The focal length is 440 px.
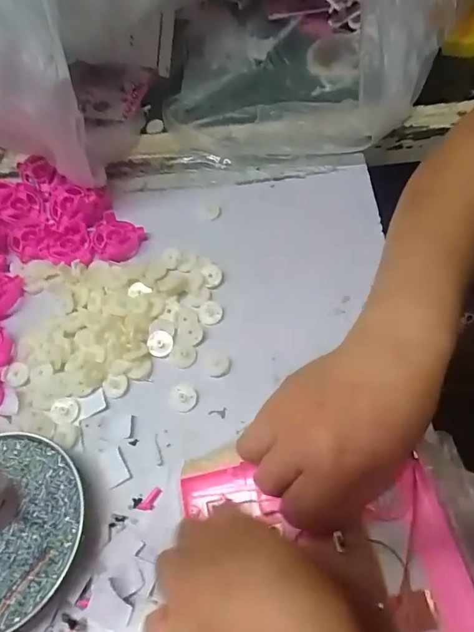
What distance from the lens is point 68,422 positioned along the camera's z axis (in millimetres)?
377

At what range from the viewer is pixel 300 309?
16.45 inches

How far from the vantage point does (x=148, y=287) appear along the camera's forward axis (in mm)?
427

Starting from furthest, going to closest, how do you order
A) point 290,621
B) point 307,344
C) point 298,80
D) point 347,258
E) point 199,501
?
point 298,80
point 347,258
point 307,344
point 199,501
point 290,621

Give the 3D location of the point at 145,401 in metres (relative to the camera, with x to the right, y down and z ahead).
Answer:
(-0.080, 0.074, 0.383)

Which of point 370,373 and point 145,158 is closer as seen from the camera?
point 370,373

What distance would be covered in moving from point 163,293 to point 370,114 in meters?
0.310

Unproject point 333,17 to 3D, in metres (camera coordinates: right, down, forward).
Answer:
(0.135, -0.416, 0.616)

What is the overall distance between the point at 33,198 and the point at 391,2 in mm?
460

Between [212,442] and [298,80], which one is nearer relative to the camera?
[212,442]

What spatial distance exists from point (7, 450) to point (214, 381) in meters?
0.173

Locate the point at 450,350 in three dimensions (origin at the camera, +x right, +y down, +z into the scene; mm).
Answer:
(121, 20, 251)

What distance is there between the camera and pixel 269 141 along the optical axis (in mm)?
507

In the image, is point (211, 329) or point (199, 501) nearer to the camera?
point (199, 501)

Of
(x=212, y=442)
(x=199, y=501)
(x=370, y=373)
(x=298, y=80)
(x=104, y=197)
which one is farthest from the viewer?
(x=298, y=80)

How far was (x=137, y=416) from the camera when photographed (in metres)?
0.378

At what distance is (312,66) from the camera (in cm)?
59.4

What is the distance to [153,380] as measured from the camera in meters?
0.393

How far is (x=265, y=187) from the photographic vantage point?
1.640ft

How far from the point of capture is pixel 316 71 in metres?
0.591

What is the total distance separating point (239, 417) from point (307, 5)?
23.19 inches

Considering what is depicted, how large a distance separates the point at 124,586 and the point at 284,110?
0.487 metres

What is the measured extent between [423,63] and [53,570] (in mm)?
588
